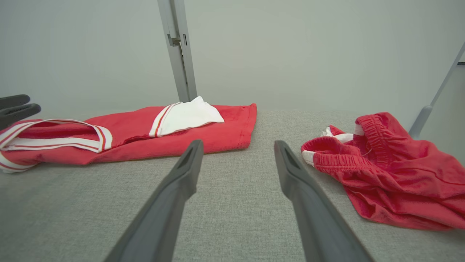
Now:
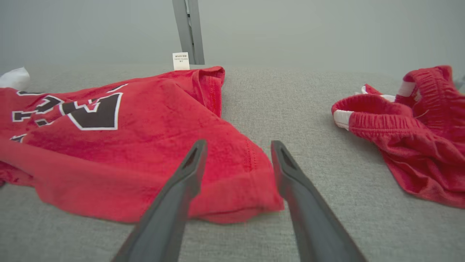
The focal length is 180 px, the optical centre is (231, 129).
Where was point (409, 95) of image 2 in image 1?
[363, 135]
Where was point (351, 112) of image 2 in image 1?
[314, 153]
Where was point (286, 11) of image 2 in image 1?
[267, 59]
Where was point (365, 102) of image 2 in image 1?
[325, 143]
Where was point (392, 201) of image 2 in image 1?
[350, 226]
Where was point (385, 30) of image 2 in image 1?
[353, 69]
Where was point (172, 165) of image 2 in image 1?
hidden
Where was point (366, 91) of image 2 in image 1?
[330, 131]
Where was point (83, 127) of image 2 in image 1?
moved
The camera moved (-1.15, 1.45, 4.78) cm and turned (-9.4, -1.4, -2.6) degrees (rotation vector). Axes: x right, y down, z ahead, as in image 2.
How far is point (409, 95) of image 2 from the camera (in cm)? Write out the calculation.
In image 1: (363, 135)
Lens distortion: too large to triangulate
Depth ≈ 19.1 cm
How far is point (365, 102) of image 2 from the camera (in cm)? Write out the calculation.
In image 1: (325, 143)
Lens distortion: small
Without the rotation = (325, 143) rotated by (9.4, 1.4, 2.6) degrees = (330, 118)
Parallax in x = 330 - 365 = -35 px
Pixels from centre = 330 - 231 = 99 px
Depth = (focal length × move right - pixels from centre × move ahead) / parallax = (180 × (-1.15) - 99 × 4.78) / (-35) = (-207 - 473.22) / (-35) = -680.22 / (-35) = 19.4 cm
